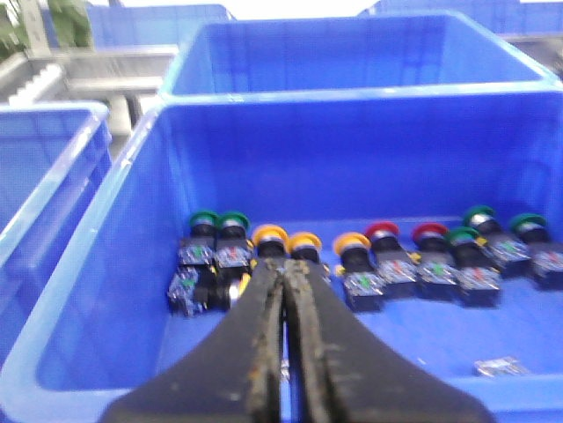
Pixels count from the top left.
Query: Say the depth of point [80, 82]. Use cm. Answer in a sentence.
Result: From the lens, point [80, 82] is about 99.0cm away.
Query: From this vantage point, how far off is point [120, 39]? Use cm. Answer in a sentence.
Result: The depth at point [120, 39] is 123.0cm.
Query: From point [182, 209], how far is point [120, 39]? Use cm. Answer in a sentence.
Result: Taking depth into account, point [182, 209] and point [120, 39] are 95.2cm apart.
